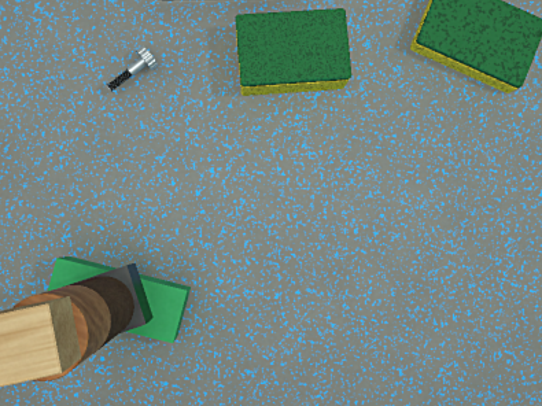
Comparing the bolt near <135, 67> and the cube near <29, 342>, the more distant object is the bolt.
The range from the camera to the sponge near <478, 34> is 0.534m.
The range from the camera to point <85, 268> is 0.494m.
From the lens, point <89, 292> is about 0.366m away.
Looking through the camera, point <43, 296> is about 0.322m away.
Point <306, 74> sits 0.509m from the camera.
